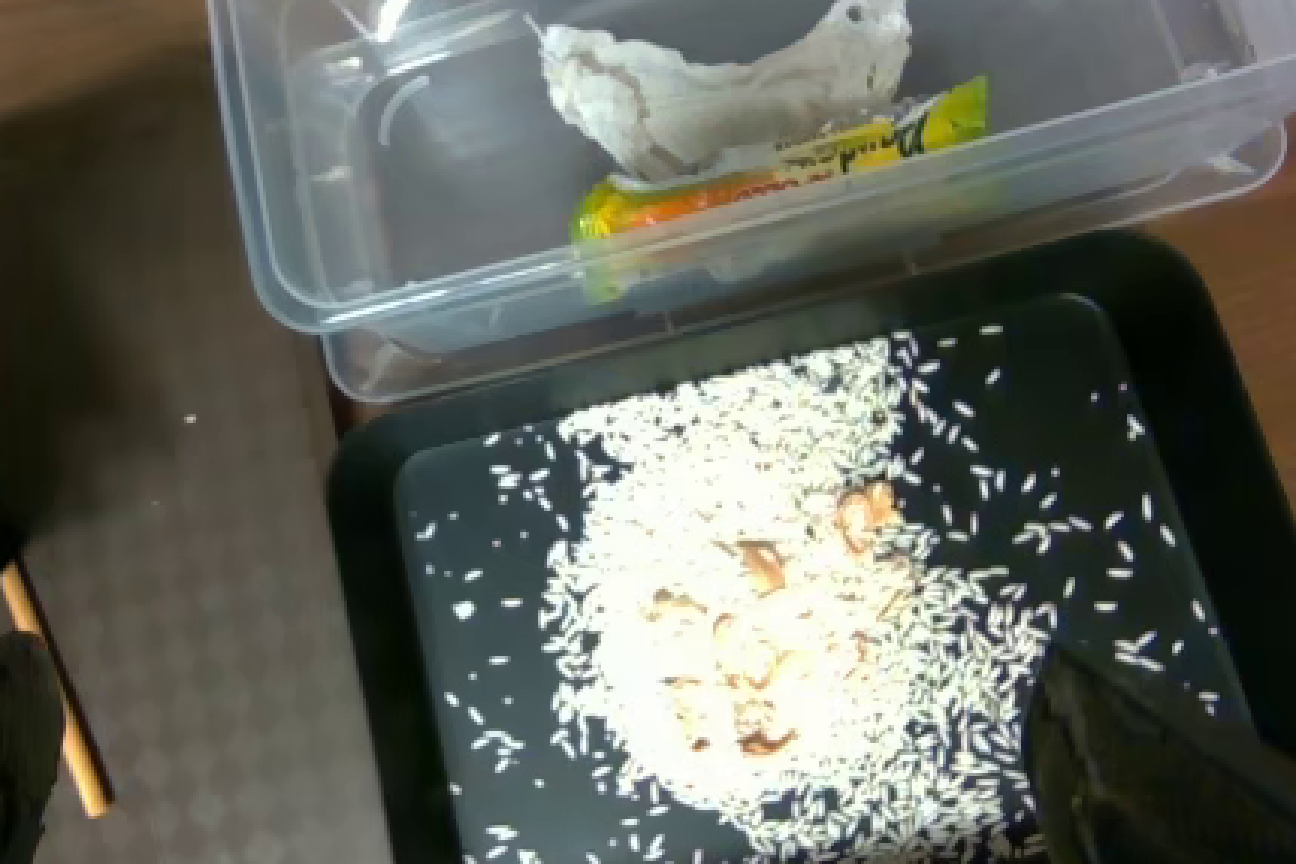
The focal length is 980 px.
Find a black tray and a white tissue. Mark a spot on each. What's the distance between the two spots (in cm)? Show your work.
Black tray: at (1113, 279), depth ≈ 31.0 cm
White tissue: at (663, 110), depth ≈ 33.0 cm
Gap across the image ≈ 15.3 cm
Depth gap = 33.0 − 31.0 = 2.0 cm
Total distance = √(gap across the image² + depth gap²) = √(15.3² + 2.0²) = 15.4 cm
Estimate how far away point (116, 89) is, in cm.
39.6
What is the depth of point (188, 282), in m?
0.376
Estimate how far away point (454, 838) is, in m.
0.325
